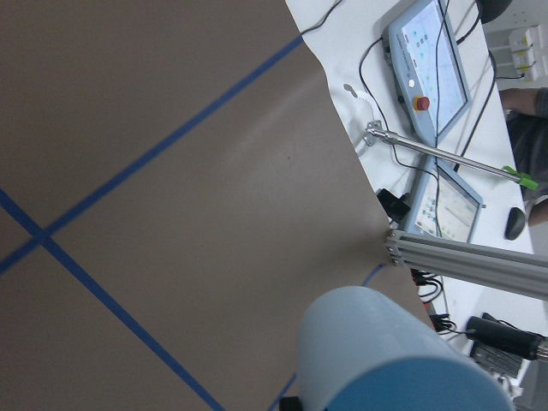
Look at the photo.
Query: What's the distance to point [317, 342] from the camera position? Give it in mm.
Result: 166
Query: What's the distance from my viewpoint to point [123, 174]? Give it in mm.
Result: 410
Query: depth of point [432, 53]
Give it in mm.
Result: 859
